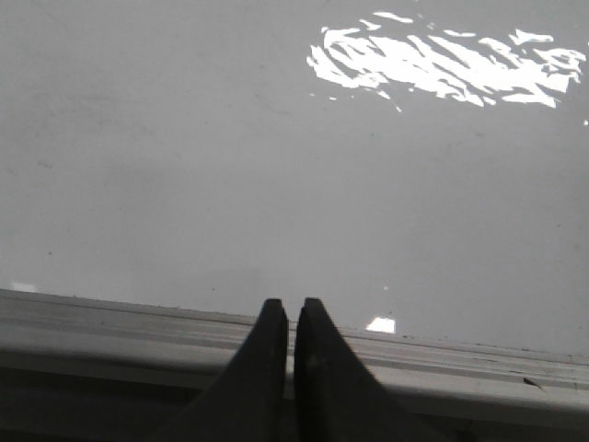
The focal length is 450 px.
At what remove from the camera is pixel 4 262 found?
0.511 ft

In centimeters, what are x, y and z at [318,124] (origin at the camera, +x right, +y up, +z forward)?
(0.9, 3.0, 17.5)

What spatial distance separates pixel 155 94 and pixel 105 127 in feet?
0.072

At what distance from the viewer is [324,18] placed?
18.1 centimetres

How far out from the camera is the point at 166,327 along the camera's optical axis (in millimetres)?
146

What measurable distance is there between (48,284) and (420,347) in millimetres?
130

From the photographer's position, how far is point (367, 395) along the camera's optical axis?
0.073 metres

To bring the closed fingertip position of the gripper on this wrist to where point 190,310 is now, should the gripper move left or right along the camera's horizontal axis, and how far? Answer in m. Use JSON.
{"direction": "left", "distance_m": 0.035}

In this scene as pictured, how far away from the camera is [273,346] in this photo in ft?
0.287

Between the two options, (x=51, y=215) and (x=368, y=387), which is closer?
(x=368, y=387)

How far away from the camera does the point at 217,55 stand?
17.6 cm

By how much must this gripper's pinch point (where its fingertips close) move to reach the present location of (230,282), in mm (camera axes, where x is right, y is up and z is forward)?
(-23, 5, 46)

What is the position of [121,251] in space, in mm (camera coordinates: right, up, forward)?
(-61, -17, 160)

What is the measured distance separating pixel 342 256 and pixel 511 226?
0.217 ft

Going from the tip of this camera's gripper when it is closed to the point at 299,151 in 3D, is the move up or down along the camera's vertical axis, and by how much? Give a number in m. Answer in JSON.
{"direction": "up", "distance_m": 0.053}

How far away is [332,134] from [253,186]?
0.037m

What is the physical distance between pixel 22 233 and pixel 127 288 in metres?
0.041

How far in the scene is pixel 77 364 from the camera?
13.6cm

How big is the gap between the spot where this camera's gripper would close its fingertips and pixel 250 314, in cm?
4.6

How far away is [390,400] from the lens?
0.072m

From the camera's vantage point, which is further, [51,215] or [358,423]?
[51,215]

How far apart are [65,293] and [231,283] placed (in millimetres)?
55

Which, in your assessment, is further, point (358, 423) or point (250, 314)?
point (250, 314)

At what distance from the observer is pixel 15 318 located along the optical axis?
141 millimetres

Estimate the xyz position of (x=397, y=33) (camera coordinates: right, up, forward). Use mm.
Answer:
(41, 68, 184)
